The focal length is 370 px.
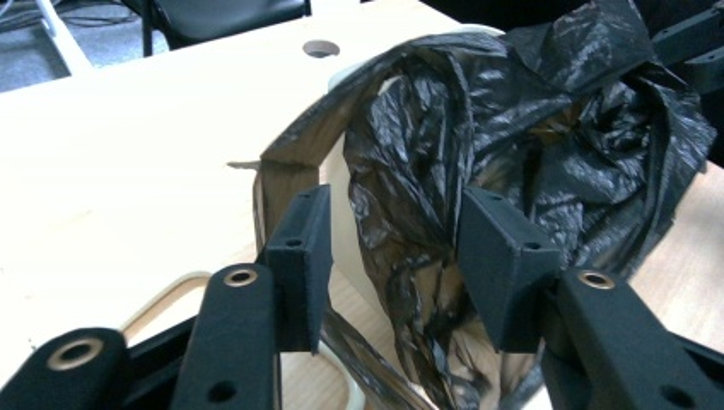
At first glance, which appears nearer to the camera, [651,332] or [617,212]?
[651,332]

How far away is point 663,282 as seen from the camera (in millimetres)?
311

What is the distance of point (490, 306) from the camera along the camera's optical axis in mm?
85

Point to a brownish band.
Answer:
(286,168)

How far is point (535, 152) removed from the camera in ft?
0.560

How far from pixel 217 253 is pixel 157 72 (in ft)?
0.860

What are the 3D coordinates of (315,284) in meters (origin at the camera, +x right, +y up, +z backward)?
(-0.010, -0.017, -0.081)

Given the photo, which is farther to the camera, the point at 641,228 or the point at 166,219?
the point at 166,219

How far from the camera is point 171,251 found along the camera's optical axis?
0.278m

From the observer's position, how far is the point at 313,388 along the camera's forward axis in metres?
0.230

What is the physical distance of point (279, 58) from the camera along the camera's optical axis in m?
0.465

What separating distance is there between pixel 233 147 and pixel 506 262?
324mm

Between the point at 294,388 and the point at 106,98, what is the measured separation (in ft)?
1.145

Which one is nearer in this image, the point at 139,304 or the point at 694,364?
the point at 694,364

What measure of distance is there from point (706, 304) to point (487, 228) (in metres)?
0.340

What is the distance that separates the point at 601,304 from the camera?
6.2 cm

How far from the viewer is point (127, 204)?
0.300 metres

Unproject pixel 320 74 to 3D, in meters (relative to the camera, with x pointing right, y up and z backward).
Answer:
(-0.052, 0.161, -0.454)
